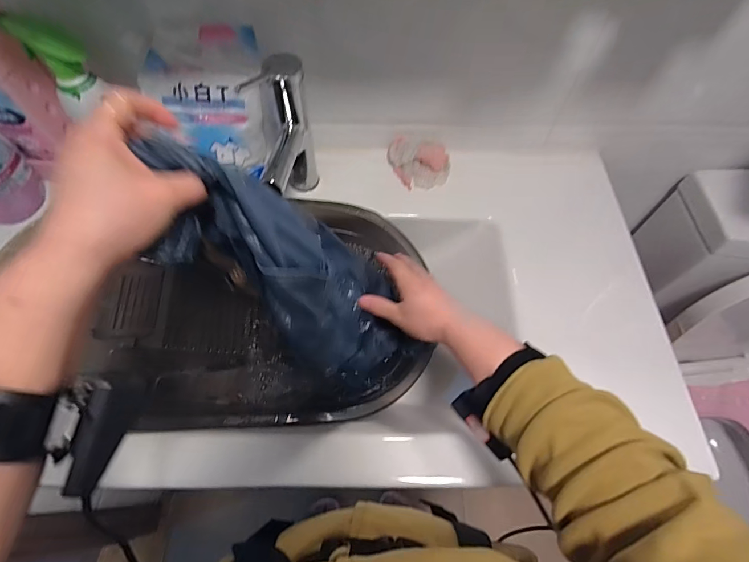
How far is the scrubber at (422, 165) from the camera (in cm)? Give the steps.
Opposite edges: (387, 160), (449, 161)
Actual span: about 10.1 cm
Span in pixels = sqrt((449 - 387)^2 + (161 - 160)^2) = 62 px
Focal length: about 400 px
Depth = focal length * actual span / span in pixels = 400 * 10.1 / 62 = 65.2 cm
